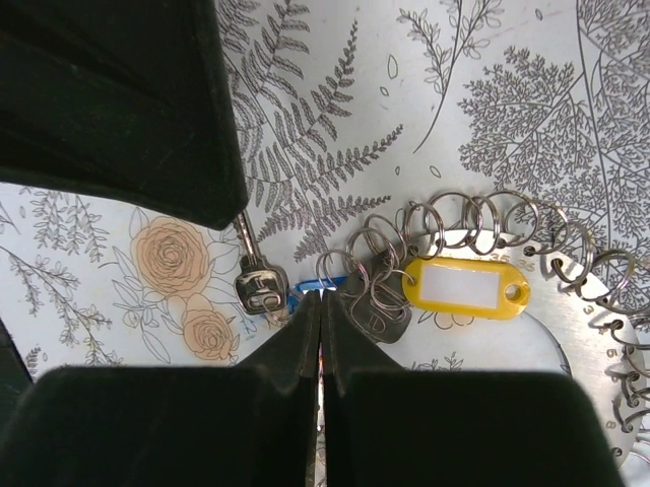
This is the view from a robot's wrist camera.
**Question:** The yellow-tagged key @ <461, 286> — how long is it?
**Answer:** I'd say 4.9 cm.

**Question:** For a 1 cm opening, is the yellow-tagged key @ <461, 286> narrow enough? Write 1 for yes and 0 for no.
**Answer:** 0

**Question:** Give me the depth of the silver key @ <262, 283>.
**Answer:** It's roughly 18.0 cm from the lens.

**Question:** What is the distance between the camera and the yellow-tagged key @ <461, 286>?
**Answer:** Close to 15.9 cm.

